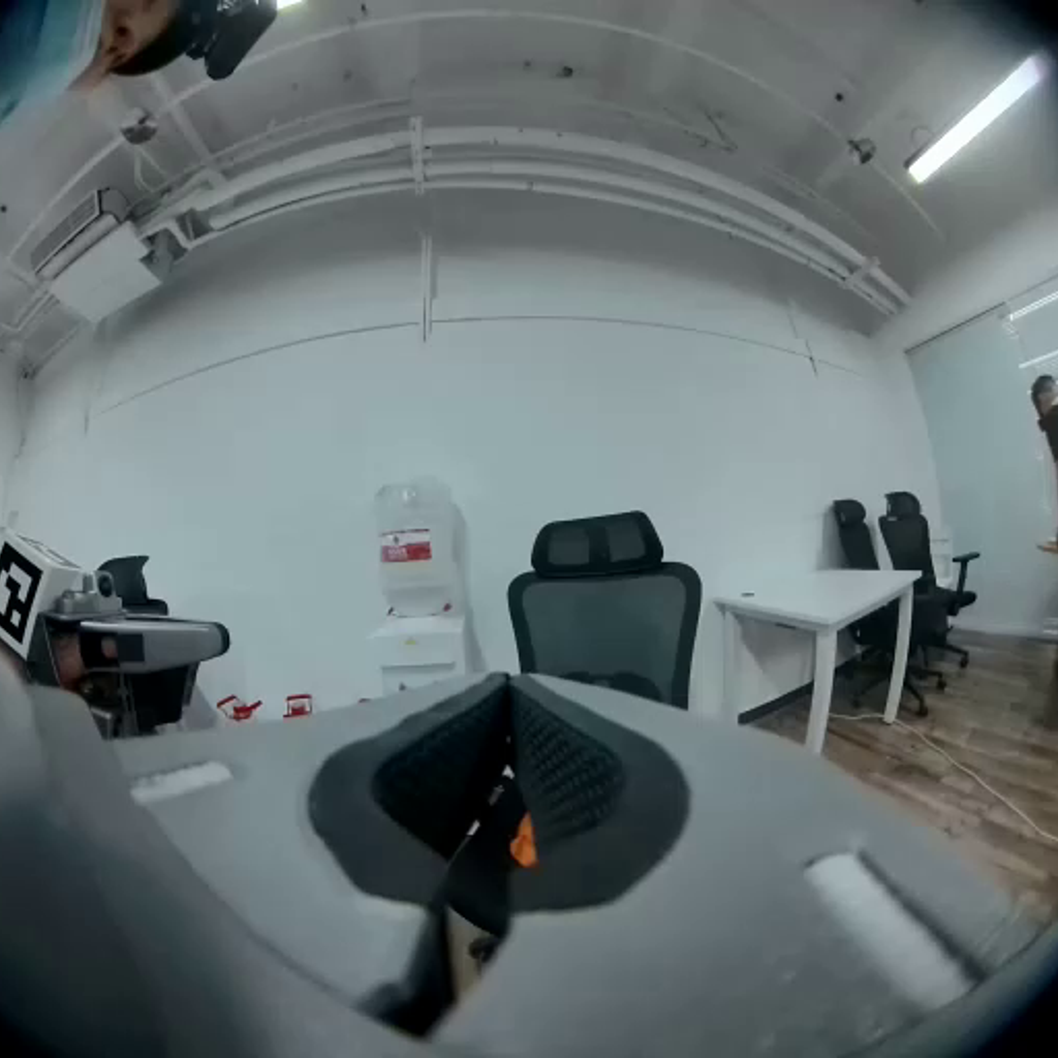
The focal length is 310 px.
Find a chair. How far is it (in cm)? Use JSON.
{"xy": [606, 610], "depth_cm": 80.5}
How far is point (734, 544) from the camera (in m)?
1.346
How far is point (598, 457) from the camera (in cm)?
133.3
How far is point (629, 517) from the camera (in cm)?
85.4
